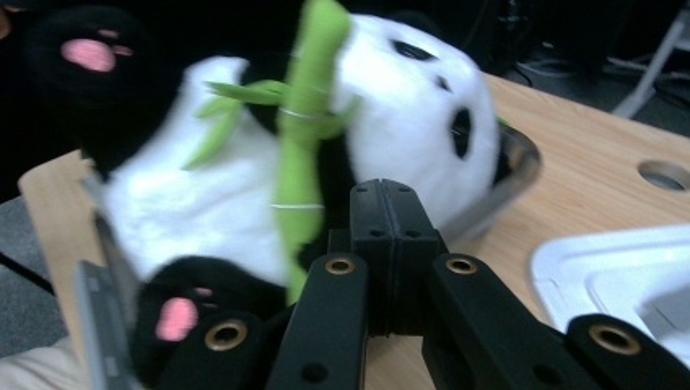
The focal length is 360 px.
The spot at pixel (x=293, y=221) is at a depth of 153 millimetres.
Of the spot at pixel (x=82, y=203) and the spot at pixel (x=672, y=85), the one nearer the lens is the spot at pixel (x=82, y=203).
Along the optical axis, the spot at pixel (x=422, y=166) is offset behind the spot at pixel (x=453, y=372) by 114 millimetres.
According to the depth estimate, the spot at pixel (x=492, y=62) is 1705 millimetres from the camera.
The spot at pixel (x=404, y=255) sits 78 millimetres from the camera.
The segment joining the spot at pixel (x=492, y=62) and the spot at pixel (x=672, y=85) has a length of 843 millimetres.
